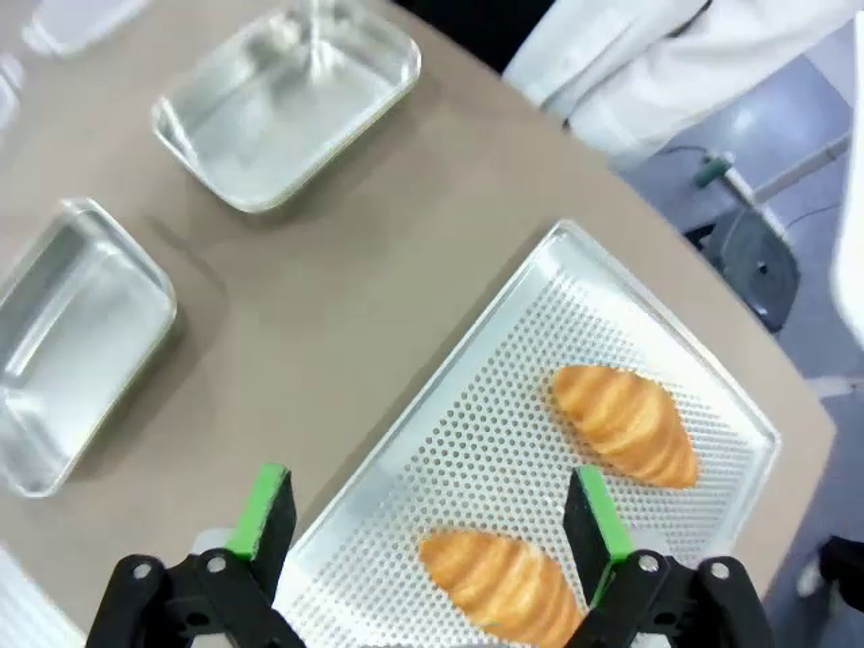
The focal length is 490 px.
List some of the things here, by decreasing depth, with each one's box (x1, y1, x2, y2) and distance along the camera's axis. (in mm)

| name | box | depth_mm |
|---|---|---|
| rectangular metal pan | [153, 0, 421, 215] | 357 |
| perforated metal tray | [275, 221, 780, 648] | 342 |
| golden brown bread | [552, 366, 698, 489] | 317 |
| rectangular metal pan | [0, 200, 177, 497] | 304 |
| golden brown bread | [420, 531, 582, 648] | 283 |

